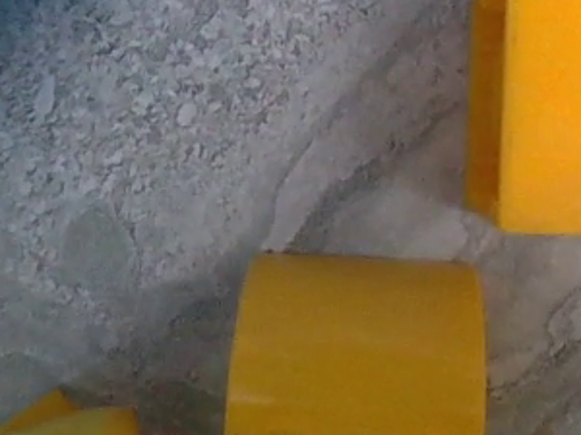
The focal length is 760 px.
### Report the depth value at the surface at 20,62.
It's 0.114 metres away.

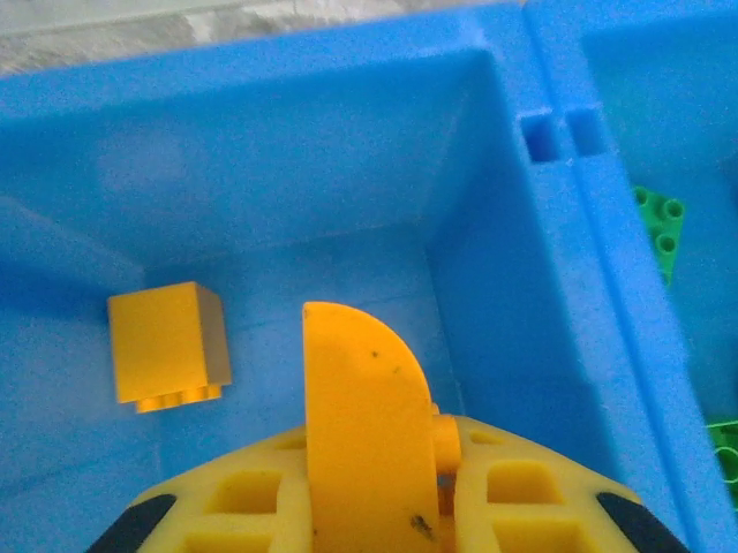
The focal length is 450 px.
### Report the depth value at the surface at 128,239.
It's 0.161 metres away.

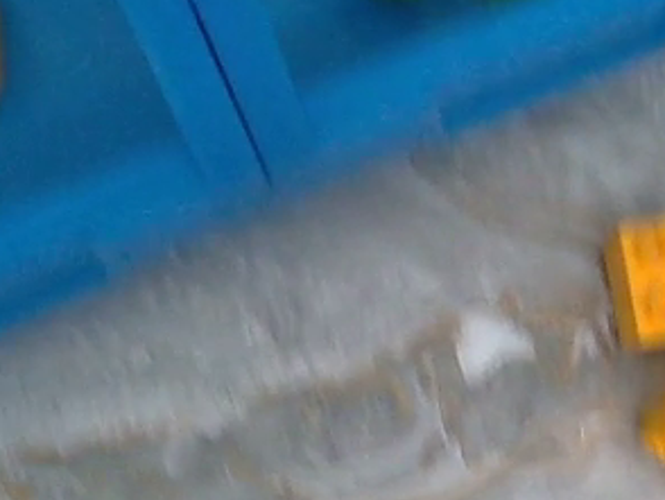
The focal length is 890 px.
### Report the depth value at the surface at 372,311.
It's 0.249 metres away.

